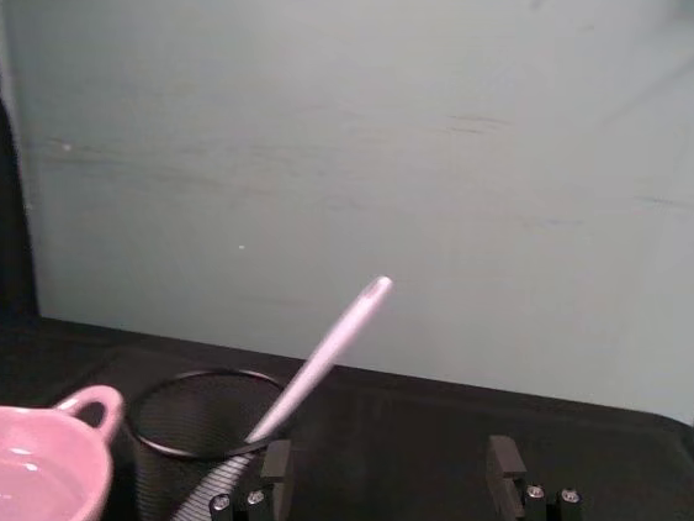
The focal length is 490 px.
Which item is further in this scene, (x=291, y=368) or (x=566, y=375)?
(x=566, y=375)

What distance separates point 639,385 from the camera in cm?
79.1

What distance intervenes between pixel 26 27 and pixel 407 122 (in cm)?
65.2

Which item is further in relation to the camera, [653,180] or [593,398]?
[593,398]

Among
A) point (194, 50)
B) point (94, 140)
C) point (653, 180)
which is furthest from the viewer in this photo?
point (94, 140)

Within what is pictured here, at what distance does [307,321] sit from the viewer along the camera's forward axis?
86.0 centimetres

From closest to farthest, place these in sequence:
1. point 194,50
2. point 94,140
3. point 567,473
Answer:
point 567,473 < point 194,50 < point 94,140

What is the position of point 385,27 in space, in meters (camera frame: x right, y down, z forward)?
(0.057, -0.344, 0.726)

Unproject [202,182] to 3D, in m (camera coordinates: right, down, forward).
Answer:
(-0.244, -0.132, 0.831)

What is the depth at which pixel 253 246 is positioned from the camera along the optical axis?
2.765 ft

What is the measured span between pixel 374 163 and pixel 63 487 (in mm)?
606

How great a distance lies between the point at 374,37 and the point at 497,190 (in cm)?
29.7

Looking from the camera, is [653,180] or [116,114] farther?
[116,114]

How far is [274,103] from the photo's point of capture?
779 mm

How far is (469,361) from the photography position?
83.0 cm

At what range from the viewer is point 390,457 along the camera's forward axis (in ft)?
1.297

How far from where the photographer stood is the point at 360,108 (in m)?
0.759

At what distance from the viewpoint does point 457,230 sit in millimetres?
778

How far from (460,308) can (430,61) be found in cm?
39.0

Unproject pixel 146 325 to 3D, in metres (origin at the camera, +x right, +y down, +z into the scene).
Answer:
(-0.379, 0.123, 0.918)

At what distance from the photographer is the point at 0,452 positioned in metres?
0.301

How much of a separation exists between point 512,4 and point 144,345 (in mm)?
664

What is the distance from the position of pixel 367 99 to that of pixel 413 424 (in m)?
0.507
